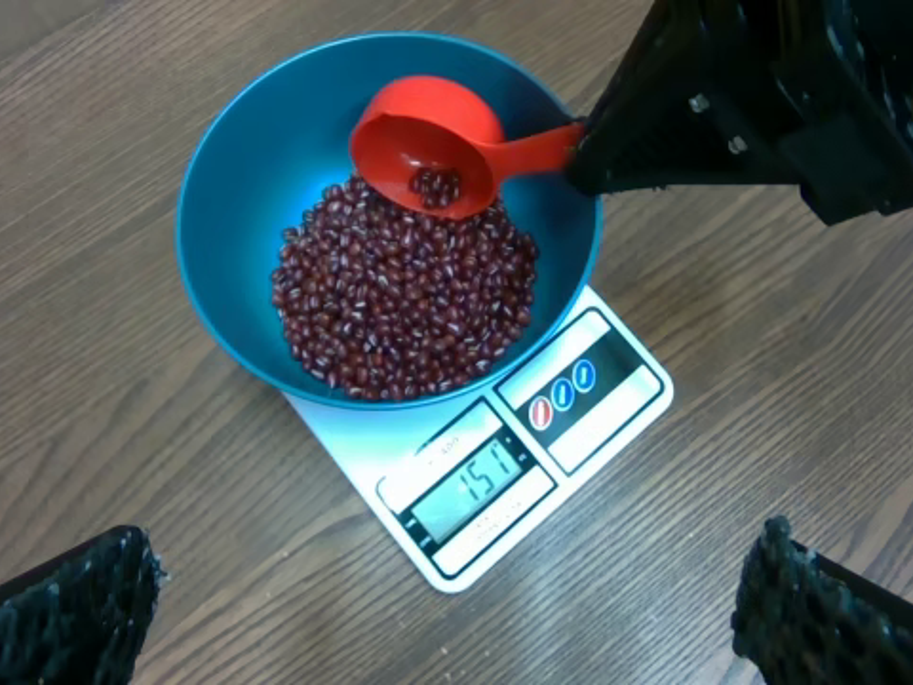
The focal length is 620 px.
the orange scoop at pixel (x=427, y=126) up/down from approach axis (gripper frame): 42 millimeters up
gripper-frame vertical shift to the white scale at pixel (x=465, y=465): 108 millimeters down
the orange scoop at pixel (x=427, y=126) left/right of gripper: left
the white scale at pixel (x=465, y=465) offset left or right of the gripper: 4 millimeters right
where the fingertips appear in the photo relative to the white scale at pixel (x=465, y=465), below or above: below
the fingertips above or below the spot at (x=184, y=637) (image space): above
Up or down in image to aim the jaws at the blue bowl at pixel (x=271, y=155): up
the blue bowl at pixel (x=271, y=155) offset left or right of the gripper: 84 millimeters left
